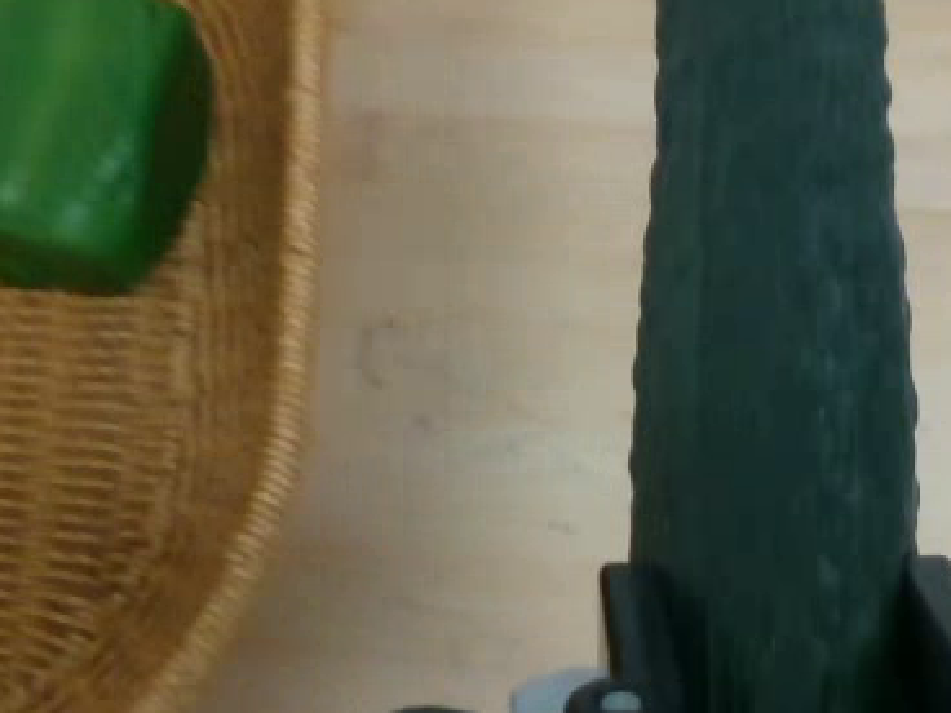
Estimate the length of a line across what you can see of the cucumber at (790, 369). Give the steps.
Physical size ≈ 3.4 cm
Edge pixels: (636, 375), (907, 366)
Size in the image = √((907 − 636)² + (375 − 366)²) = 271 px
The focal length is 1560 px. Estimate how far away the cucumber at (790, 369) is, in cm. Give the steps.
Distance = focal length × physical size ÷ size in the image = 1560 × 3.4 ÷ 271 = 19.6 cm
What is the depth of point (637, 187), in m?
0.47
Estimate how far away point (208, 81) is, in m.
0.45
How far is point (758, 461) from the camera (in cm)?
18.4
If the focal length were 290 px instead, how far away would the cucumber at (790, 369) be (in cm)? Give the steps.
Distance = focal length × physical size ÷ size in the image = 290 × 3.4 ÷ 271 = 3.6 cm
